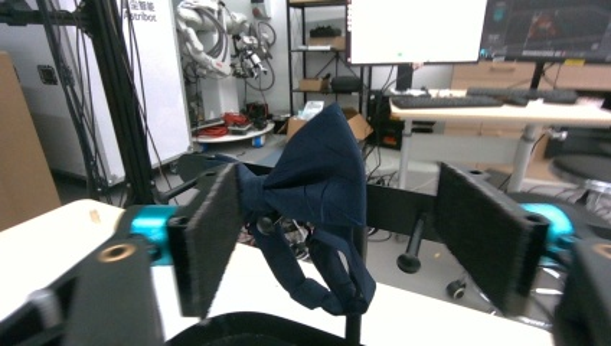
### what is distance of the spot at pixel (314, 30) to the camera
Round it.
Roughly 115 in from the viewpoint.

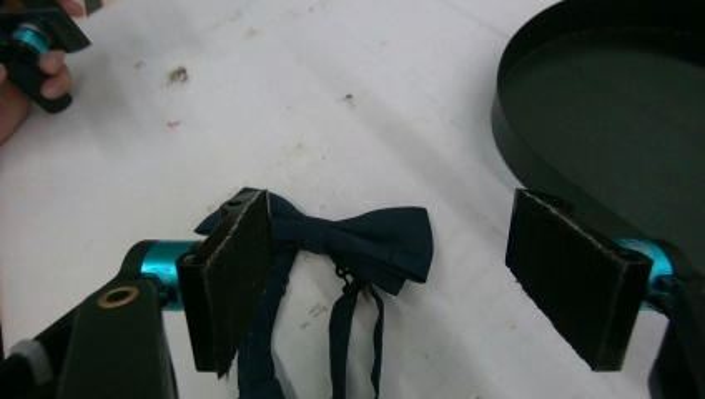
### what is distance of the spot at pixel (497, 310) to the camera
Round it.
Roughly 7 in from the viewpoint.

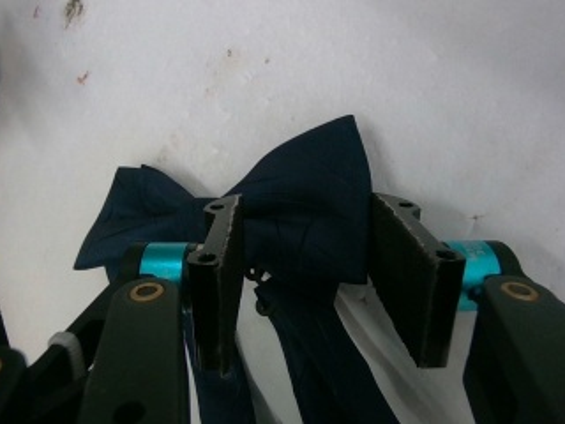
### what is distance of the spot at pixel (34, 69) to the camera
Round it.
Roughly 10 in from the viewpoint.

